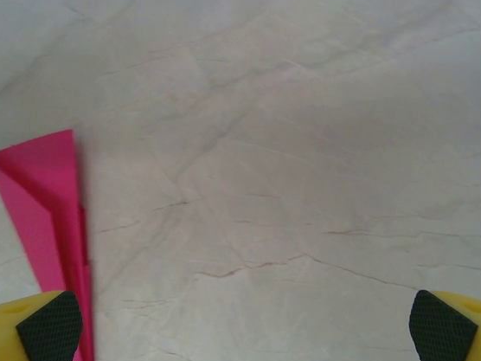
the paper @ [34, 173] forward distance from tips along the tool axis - 15.8 cm.
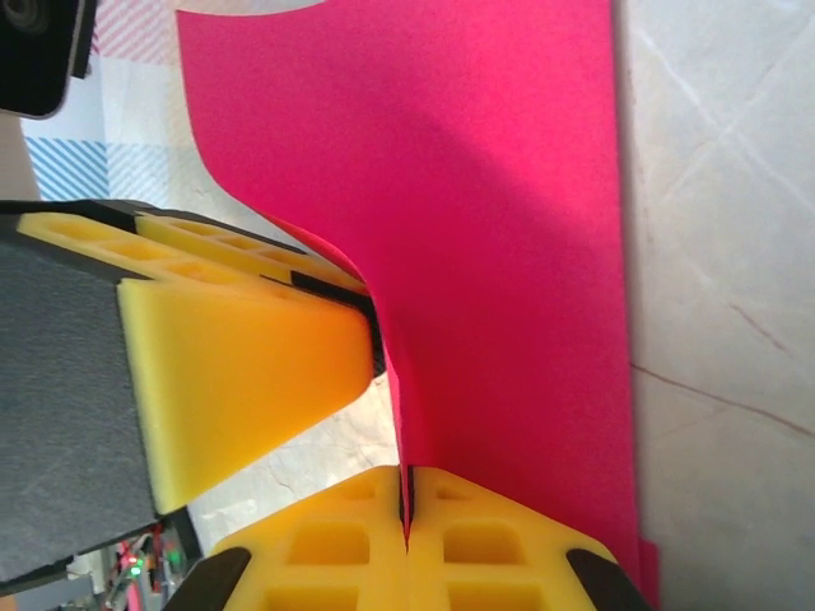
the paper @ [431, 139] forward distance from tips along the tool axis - 2.5 cm.
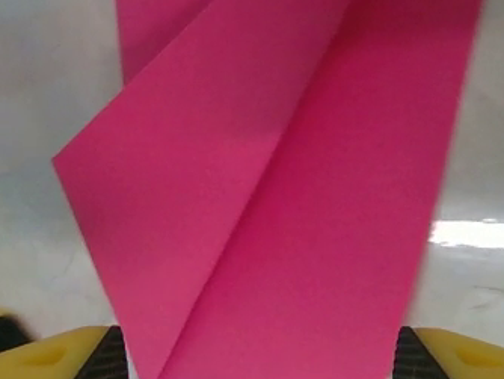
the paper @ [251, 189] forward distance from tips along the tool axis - 5.3 cm.
